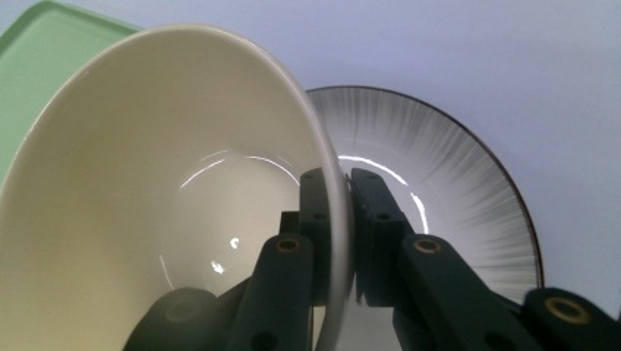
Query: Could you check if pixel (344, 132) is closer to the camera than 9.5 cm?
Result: nope
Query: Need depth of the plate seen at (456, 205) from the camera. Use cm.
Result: It's about 15.8 cm away.
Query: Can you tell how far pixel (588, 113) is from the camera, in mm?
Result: About 166 mm.
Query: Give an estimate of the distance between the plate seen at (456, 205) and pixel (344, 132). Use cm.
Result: Approximately 7.4 cm.
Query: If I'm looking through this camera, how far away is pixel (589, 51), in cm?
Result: The camera is 17.7 cm from pixel (589, 51).
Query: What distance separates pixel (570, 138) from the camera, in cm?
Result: 16.5 cm, roughly.
